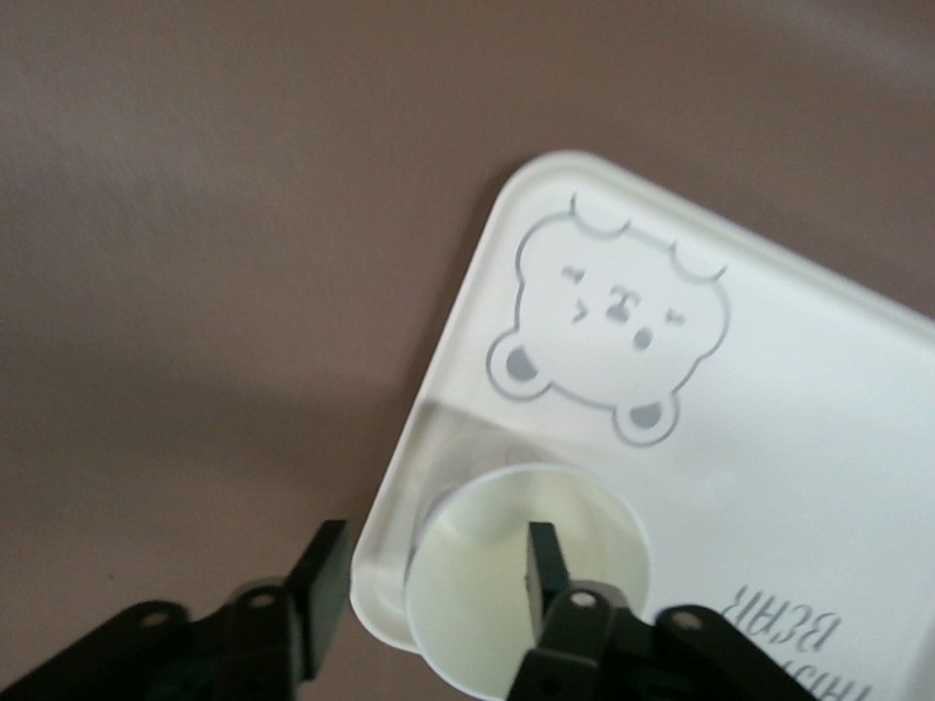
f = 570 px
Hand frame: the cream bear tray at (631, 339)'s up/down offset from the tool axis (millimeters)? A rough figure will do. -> 62 up
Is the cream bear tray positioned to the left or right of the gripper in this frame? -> right
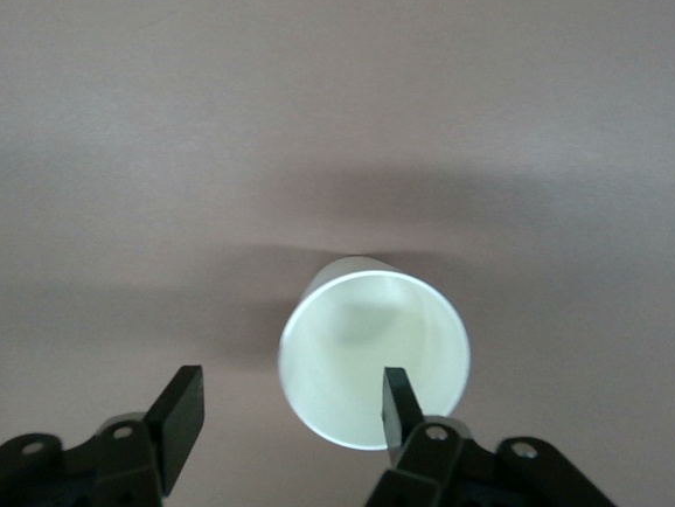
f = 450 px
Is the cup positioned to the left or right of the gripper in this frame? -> right
